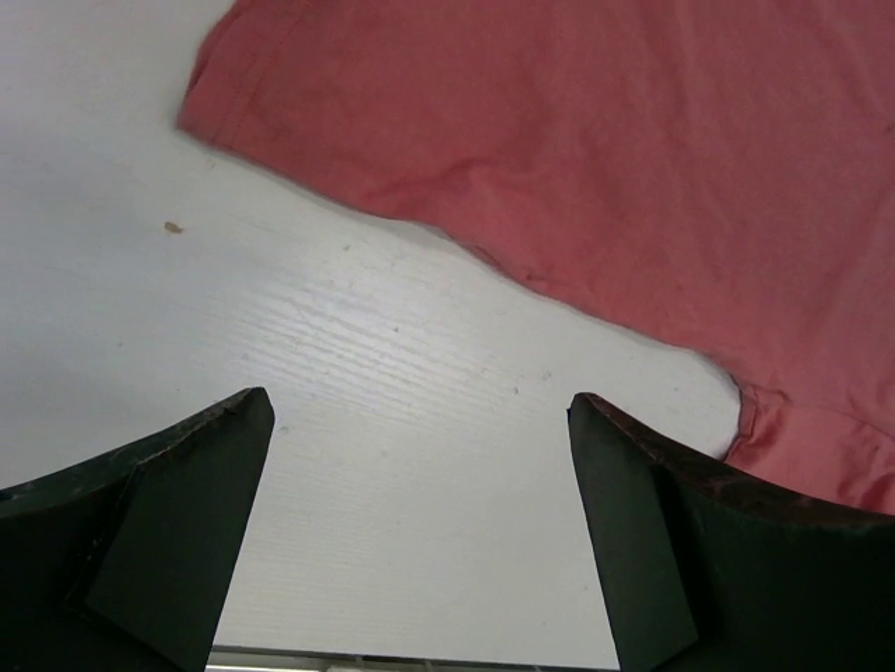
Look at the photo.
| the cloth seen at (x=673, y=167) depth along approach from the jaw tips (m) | 0.17 |
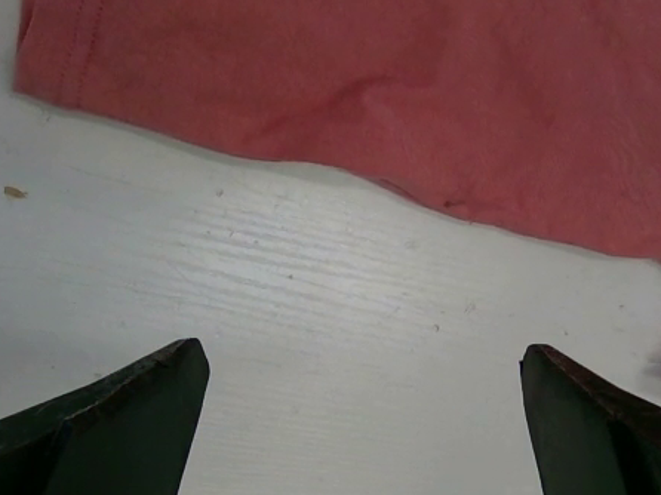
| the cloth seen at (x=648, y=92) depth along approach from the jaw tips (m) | 0.17 |
